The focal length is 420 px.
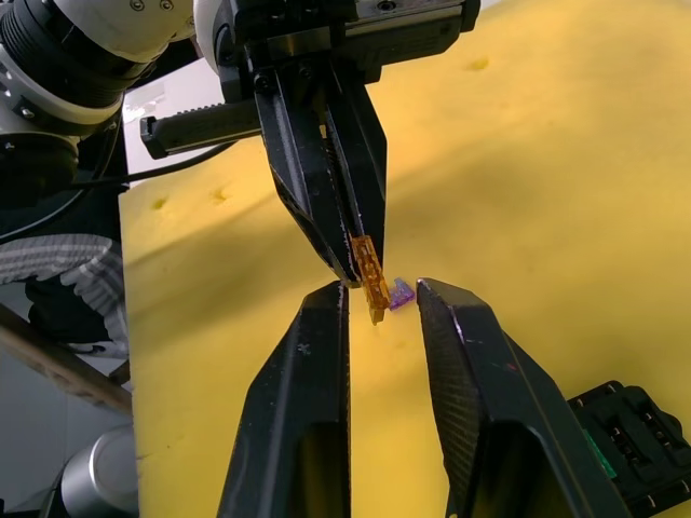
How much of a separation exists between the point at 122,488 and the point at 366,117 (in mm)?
402

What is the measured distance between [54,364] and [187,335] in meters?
0.72

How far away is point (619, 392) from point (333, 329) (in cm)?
17.0

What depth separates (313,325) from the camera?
0.245 ft

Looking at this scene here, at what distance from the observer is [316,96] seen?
5.23 inches

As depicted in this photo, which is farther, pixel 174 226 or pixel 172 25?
pixel 174 226

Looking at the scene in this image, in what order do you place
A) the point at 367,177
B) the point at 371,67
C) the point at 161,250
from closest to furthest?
the point at 367,177
the point at 371,67
the point at 161,250

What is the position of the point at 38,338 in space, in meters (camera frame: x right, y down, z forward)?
(-0.581, 0.157, 0.796)

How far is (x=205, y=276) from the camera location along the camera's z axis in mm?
310

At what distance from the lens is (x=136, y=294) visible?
0.32 m

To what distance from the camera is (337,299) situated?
83mm

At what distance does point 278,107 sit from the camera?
12.9 centimetres

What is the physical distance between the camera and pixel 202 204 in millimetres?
354

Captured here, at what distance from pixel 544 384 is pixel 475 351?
0.44 inches

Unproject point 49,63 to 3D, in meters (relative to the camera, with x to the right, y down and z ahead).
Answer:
(-0.133, -0.087, 0.189)

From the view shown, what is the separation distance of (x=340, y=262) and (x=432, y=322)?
0.03 meters

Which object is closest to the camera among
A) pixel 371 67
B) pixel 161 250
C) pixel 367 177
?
pixel 367 177

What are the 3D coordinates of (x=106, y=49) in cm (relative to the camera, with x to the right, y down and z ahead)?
(-10.7, -9.3, 18.9)

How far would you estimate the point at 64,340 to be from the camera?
2.663ft

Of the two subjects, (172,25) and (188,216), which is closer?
(172,25)

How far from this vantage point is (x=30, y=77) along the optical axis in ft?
0.63

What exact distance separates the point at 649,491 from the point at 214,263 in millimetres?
277

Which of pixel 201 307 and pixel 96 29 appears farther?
pixel 201 307
